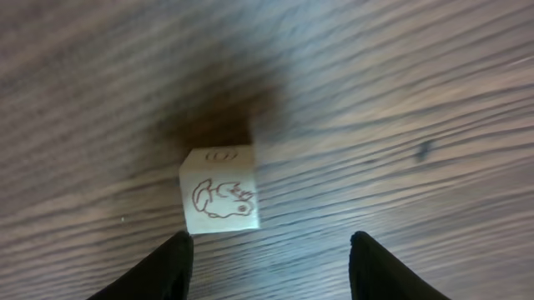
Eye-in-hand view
> Is the block leftward or rightward of the gripper? Tell me briefly.
Hmm, left.
> How much up or down, in gripper terms, separates the jaws' aim from the block? Tell me briefly.
A correction of 1.3 cm up.
> How far does the arm still need to advance before the fingertips are even with the block? Tell me briefly.
2.0 cm along the approach axis.
